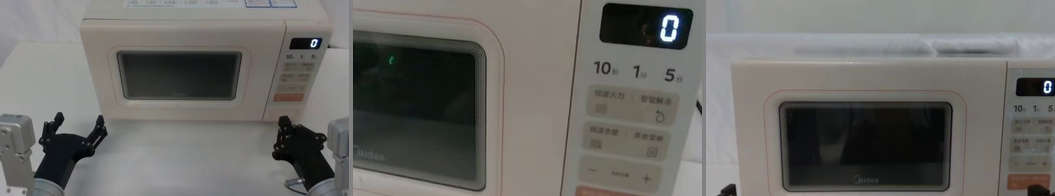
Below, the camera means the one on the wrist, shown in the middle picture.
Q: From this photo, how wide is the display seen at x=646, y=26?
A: That'd be about 0.023 meters.
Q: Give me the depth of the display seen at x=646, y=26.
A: 0.198 meters from the camera.
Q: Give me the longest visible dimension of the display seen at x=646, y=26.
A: About 0.052 meters.
